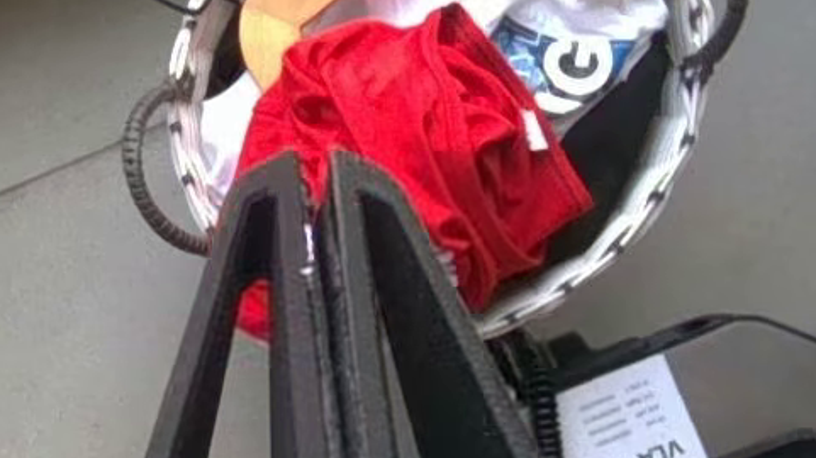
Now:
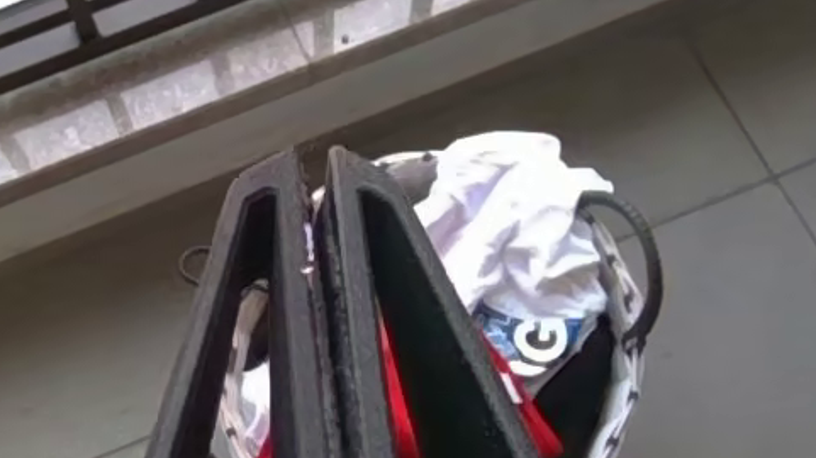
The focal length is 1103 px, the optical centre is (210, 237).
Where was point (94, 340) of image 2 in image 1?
[38, 36]
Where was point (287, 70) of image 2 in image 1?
out of view
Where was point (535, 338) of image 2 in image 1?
[570, 63]
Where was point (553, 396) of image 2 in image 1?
[587, 132]
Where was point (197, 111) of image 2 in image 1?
out of view
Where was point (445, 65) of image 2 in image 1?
out of view
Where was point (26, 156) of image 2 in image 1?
out of view
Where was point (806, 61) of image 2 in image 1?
out of view
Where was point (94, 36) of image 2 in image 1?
out of view
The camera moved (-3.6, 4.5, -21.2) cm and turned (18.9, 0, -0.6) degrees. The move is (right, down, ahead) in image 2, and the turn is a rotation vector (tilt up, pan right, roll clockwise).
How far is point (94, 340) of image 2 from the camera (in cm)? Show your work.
Same point in image 1: (38, 36)
Lens distortion: small
With the camera's turn undone = (38, 36) rotated by (-18.9, 0, 0.6) degrees = (39, 401)
Parallax in y = 401 − 340 = 61 px
Pixels from centre = 401 − 237 = 164 px
Depth = (focal length × move down − pixels from centre × move ahead) ÷ parallax = (1103 × 4.5 − 164 × (-21.2)) ÷ 61 = (4963.5 − (-3476.8)) ÷ 61 = 8440.3 ÷ 61 = 138.4 cm
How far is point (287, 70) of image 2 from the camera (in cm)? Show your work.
Same point in image 1: out of view, so can't triangulate
Depth by eye ≈ 118.8 cm
